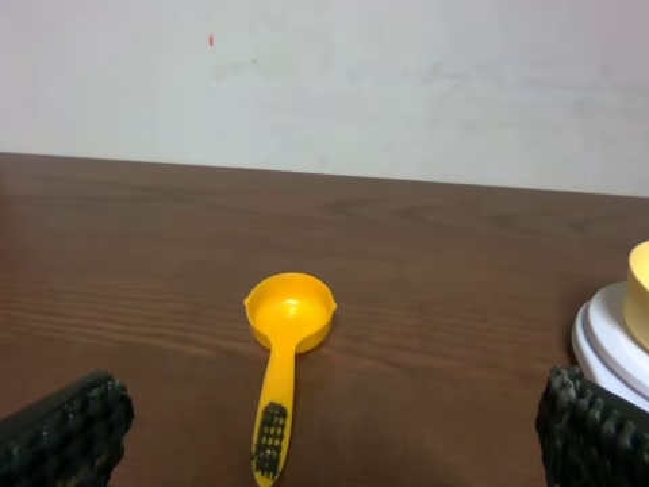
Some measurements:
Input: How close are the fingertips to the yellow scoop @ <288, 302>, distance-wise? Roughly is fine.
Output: 26 cm
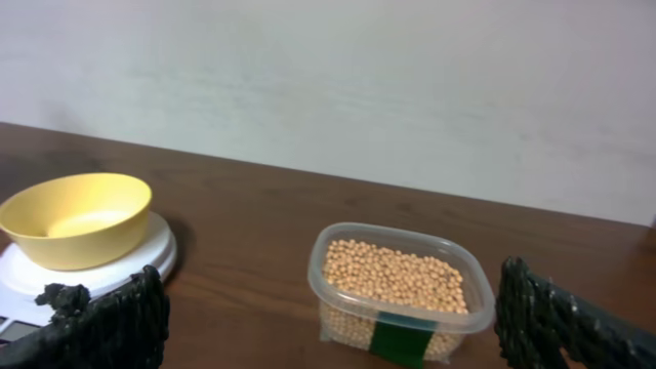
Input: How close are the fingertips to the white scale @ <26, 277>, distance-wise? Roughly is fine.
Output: 33 cm
